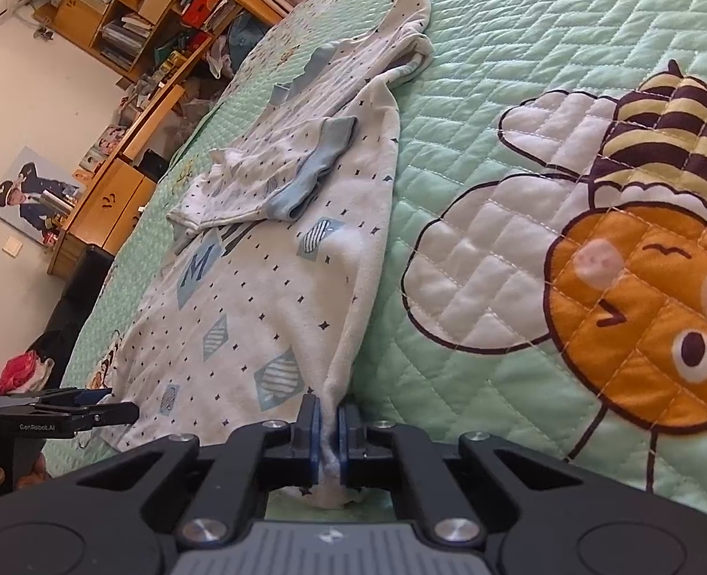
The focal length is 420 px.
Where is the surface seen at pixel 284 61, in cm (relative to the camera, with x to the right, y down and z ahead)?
(-12.6, -43.0, 72.6)

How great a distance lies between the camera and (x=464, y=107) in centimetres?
19.0

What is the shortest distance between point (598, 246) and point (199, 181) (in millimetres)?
502

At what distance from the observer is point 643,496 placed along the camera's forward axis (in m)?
0.054

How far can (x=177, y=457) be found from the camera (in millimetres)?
74

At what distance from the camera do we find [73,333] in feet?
4.928

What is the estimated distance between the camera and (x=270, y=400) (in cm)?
18.4

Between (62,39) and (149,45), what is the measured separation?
0.682m

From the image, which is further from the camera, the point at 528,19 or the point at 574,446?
the point at 528,19

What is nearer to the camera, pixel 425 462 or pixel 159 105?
pixel 425 462

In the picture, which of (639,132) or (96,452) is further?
(96,452)

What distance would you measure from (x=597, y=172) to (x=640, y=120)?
27mm

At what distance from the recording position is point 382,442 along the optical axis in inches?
3.73

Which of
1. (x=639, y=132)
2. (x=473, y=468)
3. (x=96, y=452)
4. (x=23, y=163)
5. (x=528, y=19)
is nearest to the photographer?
(x=473, y=468)

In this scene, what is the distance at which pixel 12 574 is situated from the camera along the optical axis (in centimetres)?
3.3

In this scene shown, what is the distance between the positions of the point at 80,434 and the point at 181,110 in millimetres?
2263

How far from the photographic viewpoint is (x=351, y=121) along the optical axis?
251 mm

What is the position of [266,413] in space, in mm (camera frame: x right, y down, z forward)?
(-39, 56, 182)

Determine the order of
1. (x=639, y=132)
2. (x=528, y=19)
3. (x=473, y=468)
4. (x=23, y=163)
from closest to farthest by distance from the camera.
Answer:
(x=473, y=468)
(x=639, y=132)
(x=528, y=19)
(x=23, y=163)

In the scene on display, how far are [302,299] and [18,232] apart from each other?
7.217 ft

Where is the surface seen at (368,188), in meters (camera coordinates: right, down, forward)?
(0.008, -0.049, 0.208)

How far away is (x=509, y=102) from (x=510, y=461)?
0.152 meters

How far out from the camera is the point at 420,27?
282mm
